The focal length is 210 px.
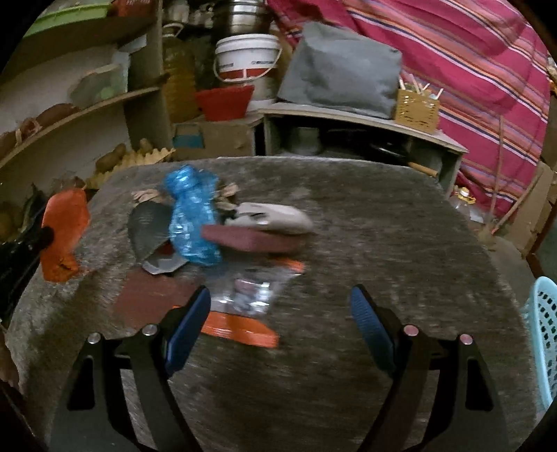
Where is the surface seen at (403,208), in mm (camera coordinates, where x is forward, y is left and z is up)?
(284, -187, 30)

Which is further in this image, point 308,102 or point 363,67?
point 308,102

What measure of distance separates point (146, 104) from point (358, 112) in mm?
813

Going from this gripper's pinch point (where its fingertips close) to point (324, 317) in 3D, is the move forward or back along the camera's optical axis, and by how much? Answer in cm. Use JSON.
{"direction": "forward", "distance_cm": 3.5}

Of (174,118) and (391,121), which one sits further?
(174,118)

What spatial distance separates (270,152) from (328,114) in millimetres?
268

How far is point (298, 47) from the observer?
63.9 centimetres

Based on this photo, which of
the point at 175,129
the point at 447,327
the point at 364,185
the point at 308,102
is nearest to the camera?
the point at 447,327

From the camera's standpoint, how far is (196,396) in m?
0.111

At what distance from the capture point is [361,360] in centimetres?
13.2

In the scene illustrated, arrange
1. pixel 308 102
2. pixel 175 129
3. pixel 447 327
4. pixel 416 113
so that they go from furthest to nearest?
pixel 308 102, pixel 175 129, pixel 416 113, pixel 447 327

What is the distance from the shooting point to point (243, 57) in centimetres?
68.4

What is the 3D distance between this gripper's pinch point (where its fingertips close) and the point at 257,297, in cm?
6.2

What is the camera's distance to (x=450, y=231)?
0.238 m

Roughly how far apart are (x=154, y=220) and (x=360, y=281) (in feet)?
0.696

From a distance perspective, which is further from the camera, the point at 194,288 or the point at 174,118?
the point at 174,118

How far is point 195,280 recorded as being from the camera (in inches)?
7.72

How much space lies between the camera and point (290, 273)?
0.661 ft

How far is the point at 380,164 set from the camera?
39.8cm

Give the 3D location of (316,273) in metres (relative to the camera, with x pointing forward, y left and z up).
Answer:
(0.201, -0.036, -0.044)

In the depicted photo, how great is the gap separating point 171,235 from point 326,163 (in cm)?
31.1

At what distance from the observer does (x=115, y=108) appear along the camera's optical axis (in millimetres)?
599

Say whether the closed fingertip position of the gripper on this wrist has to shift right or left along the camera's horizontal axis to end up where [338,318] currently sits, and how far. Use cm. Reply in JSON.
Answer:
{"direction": "right", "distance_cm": 4.8}

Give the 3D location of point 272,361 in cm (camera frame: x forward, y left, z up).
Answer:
(13.7, 0.5, -9.9)

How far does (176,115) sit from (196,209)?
0.780 metres

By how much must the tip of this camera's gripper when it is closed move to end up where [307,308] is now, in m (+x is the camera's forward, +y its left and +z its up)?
(0.043, -0.023, -0.032)

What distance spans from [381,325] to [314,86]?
897 millimetres
